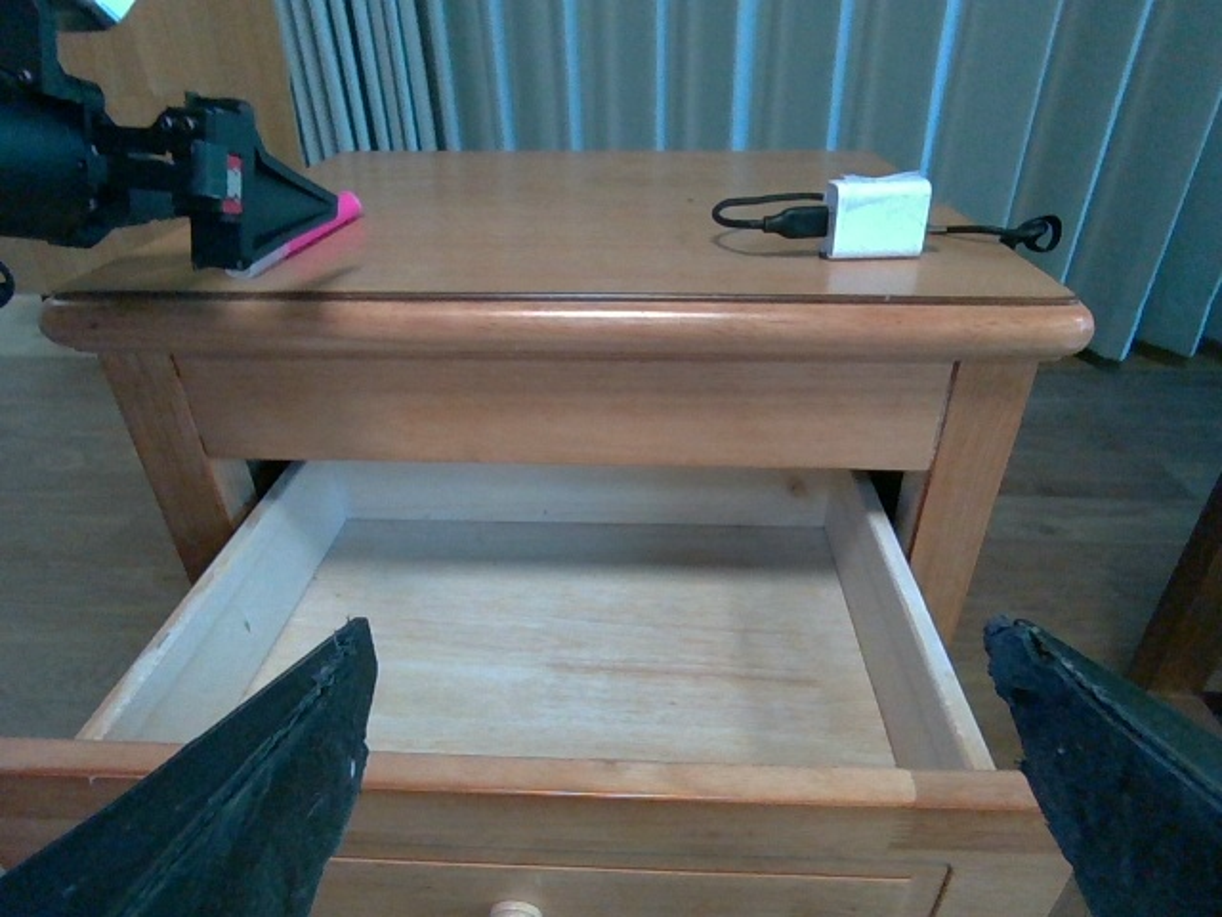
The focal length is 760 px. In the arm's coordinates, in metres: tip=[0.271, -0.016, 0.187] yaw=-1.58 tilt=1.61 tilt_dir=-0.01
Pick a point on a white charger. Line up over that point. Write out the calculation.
White charger: pixel (879, 214)
Spot straight below the gripper: below the picture
Gap right in the picture ≈ 0.122 m
Gap up in the picture ≈ 0.311 m
Picture right, in the arm's axes = (cos(yaw), sin(yaw)) = (cos(-1.58), sin(-1.58)) = (-0.009, -1.000)
Picture up, in the arm's axes = (-sin(yaw), cos(yaw)) = (1.000, -0.009)
Move = gap right * picture right + gap up * picture up = 0.122 * (-0.009, -1.000) + 0.311 * (1.000, -0.009) = (0.310, -0.125) m
New position = tip + move = (0.271, -0.016) + (0.310, -0.125) = (0.581, -0.141) m
Length of the move = sqrt(0.310^2 + (-0.125)^2) = 0.334 m
Lined up already (within 0.02 m)? 0.334 >= 0.02, so no
